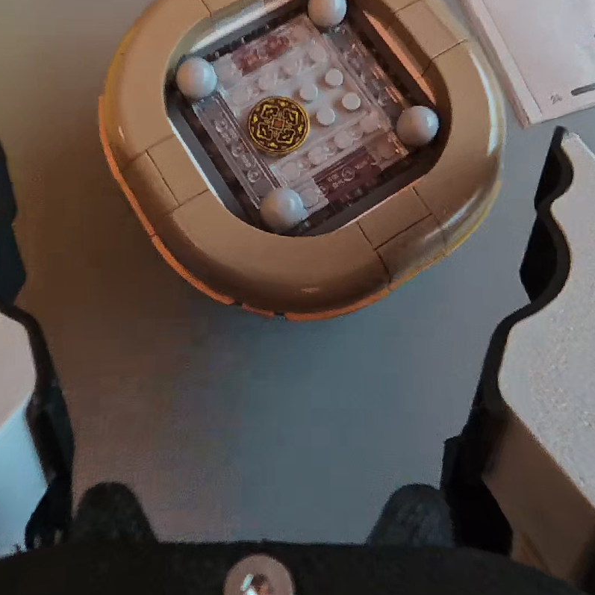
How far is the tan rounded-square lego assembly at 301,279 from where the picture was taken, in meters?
I'd say 0.14 meters.
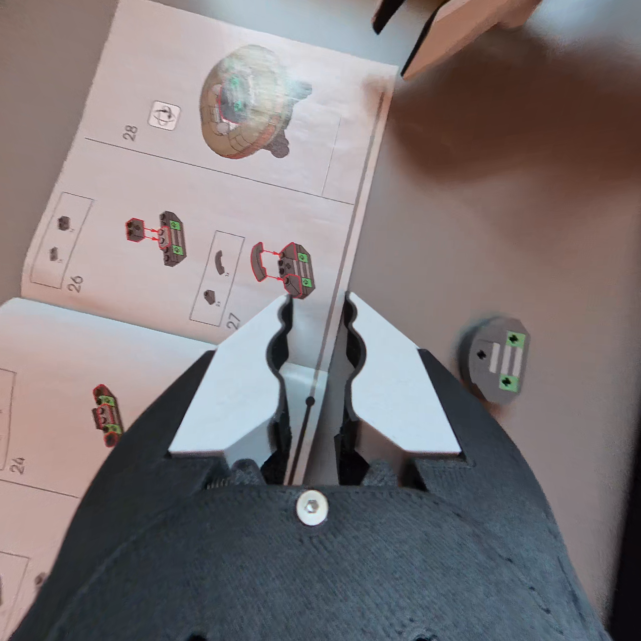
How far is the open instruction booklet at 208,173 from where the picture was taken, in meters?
I'd say 0.16 meters.
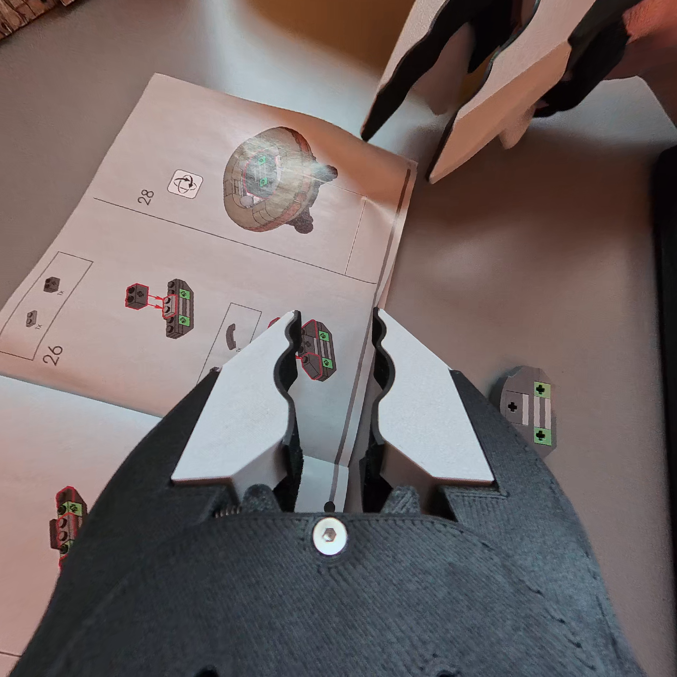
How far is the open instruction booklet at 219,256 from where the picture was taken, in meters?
I'd say 0.16 meters.
